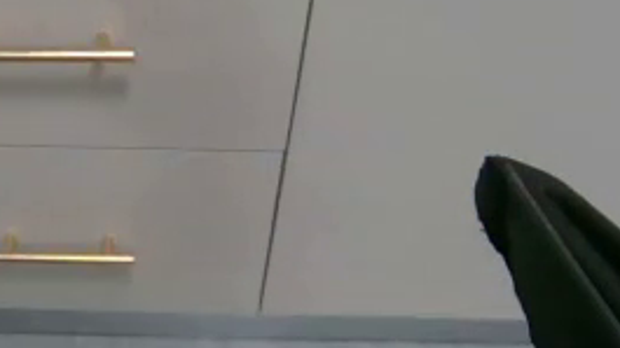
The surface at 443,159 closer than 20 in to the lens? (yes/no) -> No.
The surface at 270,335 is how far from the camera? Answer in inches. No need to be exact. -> 35
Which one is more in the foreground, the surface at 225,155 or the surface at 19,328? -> surface at 225,155
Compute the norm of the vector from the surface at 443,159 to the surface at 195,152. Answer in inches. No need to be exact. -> 9
